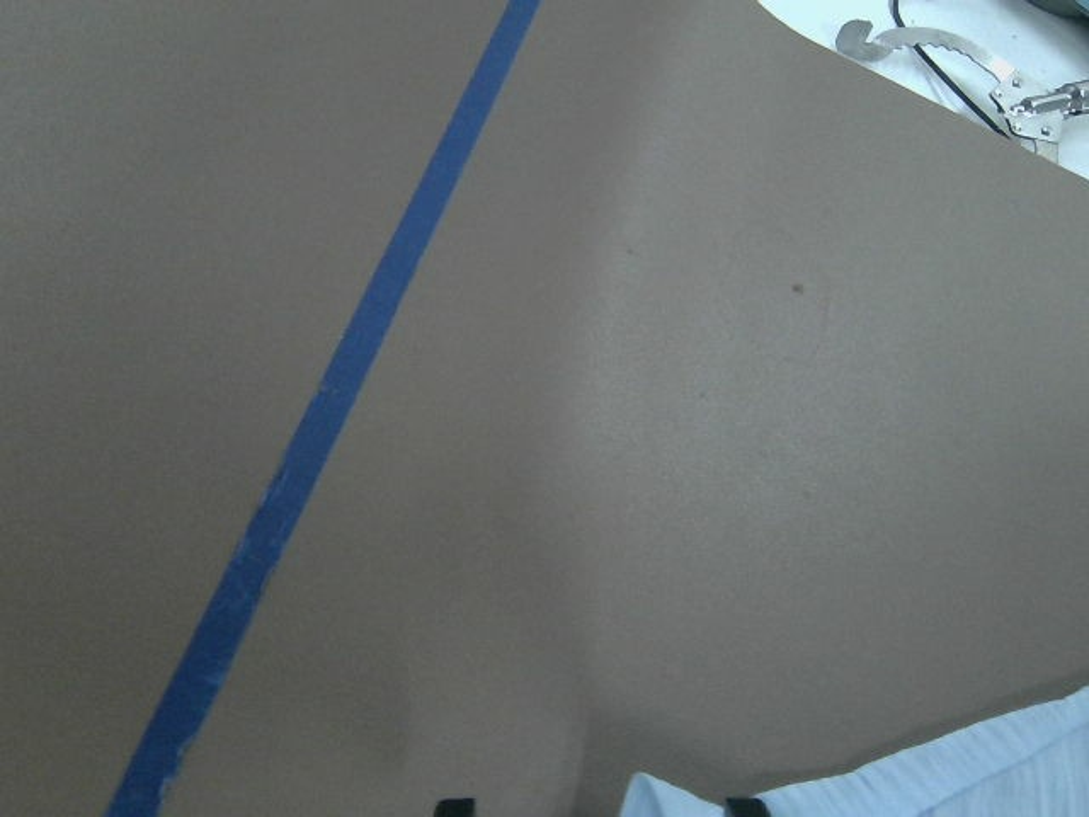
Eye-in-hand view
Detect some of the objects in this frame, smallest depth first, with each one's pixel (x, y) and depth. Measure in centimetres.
1. light blue cloth: [1033, 761], 22.4 cm
2. metal clamp: [1033, 113], 47.5 cm

